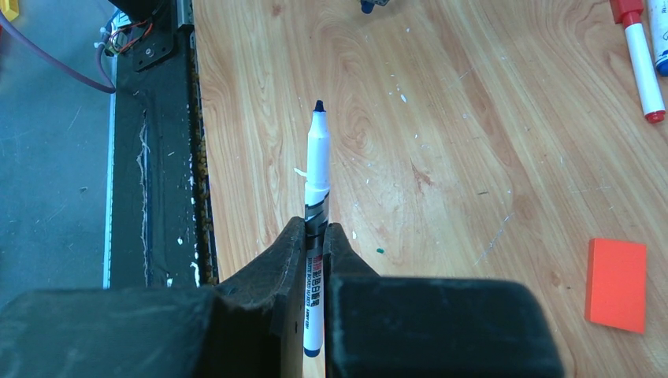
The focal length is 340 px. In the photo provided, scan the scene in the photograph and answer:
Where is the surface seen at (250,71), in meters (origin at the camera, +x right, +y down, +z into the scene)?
(-0.089, -0.128, 0.373)

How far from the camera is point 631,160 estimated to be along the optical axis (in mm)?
219

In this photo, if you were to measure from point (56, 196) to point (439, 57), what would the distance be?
19.57 inches

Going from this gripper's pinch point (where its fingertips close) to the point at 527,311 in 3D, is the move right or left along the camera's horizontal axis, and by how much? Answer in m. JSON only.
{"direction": "right", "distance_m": 0.025}

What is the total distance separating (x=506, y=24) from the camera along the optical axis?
10.88 inches

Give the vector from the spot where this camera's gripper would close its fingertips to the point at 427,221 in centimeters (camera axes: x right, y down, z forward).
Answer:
(8.0, 0.8, 10.8)

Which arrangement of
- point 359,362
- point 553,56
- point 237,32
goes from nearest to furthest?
point 359,362 → point 553,56 → point 237,32

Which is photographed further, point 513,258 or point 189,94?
point 189,94

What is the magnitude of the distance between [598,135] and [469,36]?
0.415ft

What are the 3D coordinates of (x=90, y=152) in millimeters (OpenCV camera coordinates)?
(-314, -46, 439)

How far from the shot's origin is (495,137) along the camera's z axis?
0.838ft

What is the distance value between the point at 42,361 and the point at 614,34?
0.340 metres

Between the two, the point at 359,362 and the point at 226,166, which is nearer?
the point at 359,362

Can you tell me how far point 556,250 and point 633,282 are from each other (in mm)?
40

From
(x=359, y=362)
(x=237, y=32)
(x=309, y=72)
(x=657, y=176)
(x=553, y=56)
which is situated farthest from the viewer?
(x=237, y=32)

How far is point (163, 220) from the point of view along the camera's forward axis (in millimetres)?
360

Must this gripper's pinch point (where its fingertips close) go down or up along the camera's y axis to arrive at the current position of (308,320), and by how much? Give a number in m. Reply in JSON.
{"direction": "down", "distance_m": 0.033}

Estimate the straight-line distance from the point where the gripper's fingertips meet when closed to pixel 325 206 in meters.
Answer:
0.023

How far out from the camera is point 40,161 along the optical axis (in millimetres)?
480

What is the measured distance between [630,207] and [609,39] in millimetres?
125

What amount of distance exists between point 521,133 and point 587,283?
0.109 m

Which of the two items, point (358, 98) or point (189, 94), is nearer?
point (358, 98)

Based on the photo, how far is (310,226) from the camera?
5.14 inches

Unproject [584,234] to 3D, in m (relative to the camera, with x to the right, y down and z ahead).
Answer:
(0.165, 0.031, 0.218)

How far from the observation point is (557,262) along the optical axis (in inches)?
8.63

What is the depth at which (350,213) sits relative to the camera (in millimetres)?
283

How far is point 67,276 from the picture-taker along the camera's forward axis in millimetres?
391
